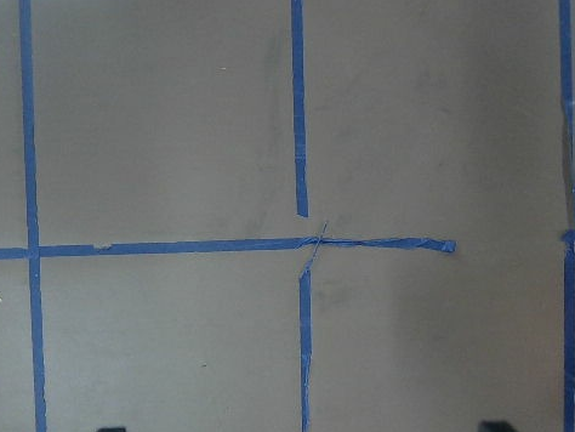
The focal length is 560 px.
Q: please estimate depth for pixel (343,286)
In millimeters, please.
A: Somewhere near 508 millimeters.
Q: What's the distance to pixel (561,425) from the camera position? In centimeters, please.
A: Approximately 51.7 centimeters.
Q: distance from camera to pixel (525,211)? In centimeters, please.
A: Around 51.3 centimeters.
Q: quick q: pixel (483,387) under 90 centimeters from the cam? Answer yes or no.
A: yes
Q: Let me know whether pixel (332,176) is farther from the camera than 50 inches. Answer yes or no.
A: no
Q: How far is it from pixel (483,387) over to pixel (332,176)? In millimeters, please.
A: About 234 millimeters, straight-line.
